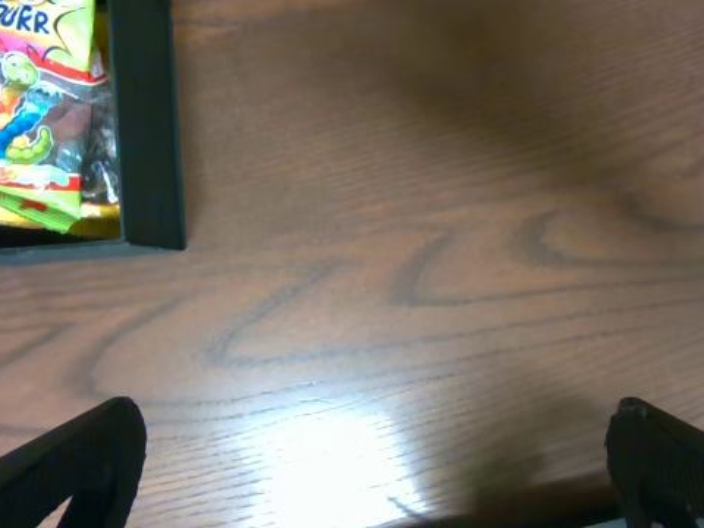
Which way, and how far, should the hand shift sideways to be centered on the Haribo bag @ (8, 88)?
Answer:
Best guess: 7.8in left.
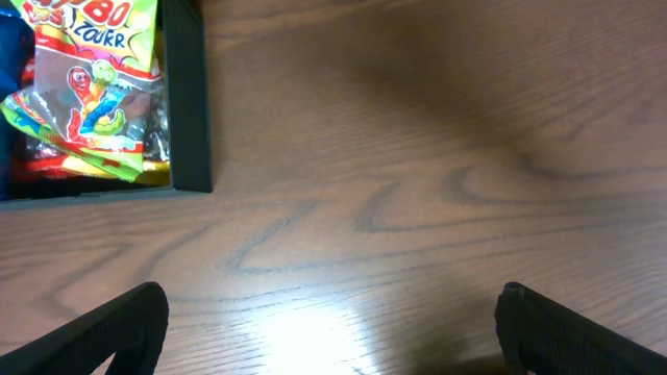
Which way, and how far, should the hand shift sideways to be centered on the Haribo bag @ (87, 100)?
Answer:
Best guess: 7.6in left.
